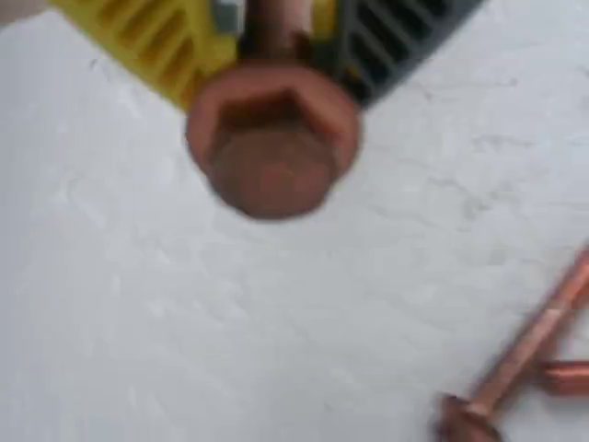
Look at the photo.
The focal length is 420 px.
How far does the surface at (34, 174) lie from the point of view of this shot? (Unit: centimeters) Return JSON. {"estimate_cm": 24.5}
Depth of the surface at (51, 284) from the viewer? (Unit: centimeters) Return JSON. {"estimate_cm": 25.9}
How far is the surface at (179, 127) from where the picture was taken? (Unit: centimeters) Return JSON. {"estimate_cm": 23.4}
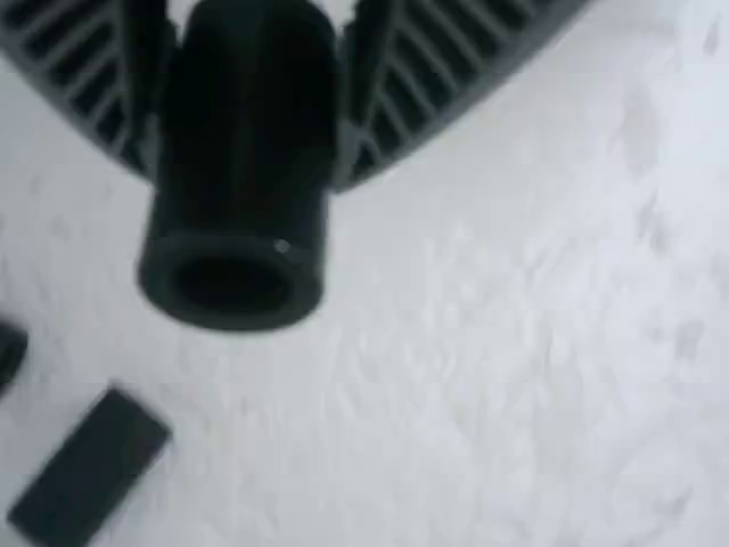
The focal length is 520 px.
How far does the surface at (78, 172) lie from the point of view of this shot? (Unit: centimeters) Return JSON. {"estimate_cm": 25.2}
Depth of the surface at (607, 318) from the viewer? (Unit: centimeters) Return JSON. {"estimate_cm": 25.8}
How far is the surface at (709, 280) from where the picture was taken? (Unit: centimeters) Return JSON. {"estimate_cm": 25.1}
